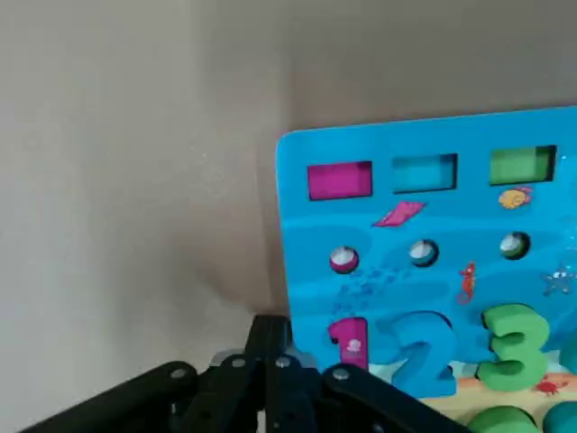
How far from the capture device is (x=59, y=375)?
0.167m

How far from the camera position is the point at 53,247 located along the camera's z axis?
0.150 meters

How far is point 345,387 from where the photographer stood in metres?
0.096

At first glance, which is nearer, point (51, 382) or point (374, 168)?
point (374, 168)

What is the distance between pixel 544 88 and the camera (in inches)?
5.20

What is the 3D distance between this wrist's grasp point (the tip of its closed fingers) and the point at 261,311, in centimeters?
1.1

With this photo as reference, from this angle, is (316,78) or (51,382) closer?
(316,78)

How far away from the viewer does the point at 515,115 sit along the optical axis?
5.17 inches

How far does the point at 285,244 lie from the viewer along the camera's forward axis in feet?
0.472

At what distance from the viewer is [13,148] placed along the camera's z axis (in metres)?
0.140

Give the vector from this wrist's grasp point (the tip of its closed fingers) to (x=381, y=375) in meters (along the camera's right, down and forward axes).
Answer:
(0.051, 0.021, 0.005)

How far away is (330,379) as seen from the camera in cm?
10.2

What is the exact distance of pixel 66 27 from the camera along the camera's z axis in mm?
128

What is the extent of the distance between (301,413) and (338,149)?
92 mm

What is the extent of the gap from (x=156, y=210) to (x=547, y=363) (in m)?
0.182

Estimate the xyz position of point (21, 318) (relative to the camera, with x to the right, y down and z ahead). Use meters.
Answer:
(-0.123, 0.045, 0.159)

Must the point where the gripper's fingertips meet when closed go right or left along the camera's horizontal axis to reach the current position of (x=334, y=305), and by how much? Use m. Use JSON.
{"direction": "right", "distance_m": 0.027}

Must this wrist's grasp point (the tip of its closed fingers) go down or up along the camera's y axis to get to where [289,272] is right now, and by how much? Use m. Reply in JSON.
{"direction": "up", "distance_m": 0.029}

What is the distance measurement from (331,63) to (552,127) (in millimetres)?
88

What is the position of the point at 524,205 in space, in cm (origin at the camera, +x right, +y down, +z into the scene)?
(9.5, -0.7, 14.0)

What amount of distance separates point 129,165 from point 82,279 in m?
0.057

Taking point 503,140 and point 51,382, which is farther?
point 51,382

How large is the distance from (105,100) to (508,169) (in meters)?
0.161

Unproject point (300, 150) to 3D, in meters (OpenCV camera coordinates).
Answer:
(0.004, -0.027, 0.134)

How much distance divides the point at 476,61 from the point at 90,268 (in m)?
0.178
